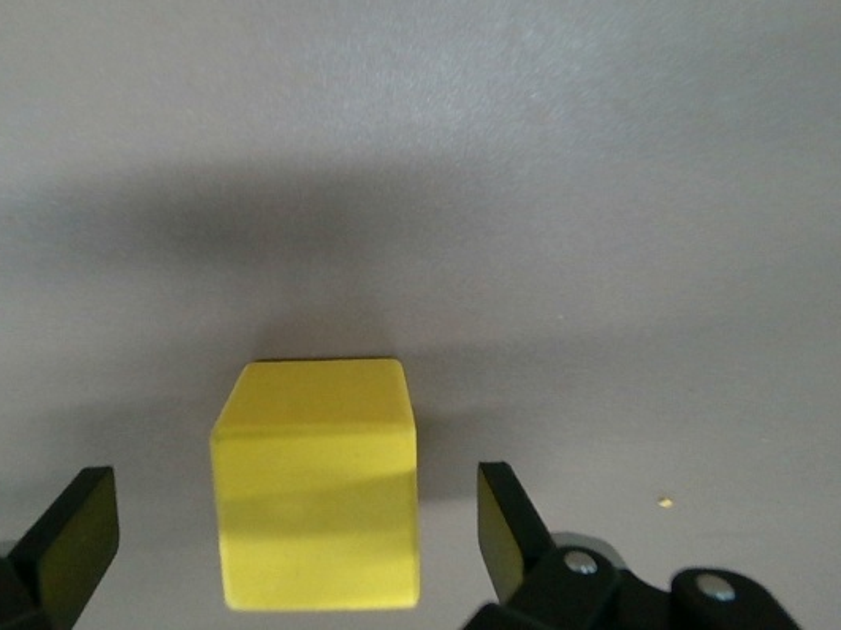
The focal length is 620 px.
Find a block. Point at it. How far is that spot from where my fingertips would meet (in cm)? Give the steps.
Where the fingertips would meet: pixel (297, 475), depth ≈ 16.4 cm
Block: pixel (314, 436), depth ≈ 14.8 cm
Forward = object depth − fingertip depth = 14.8 − 16.4 = -1.6 cm
Right of the fingertips ≈ 0.5 cm
Down from the fingertips ≈ -1.5 cm
Distance = √(forward² + right² + down²) = √((-1.6)² + 0.5² + (-1.5)²) = 2.2 cm
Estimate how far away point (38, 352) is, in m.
0.19
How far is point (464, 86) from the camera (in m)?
0.17
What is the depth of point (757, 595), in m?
0.09
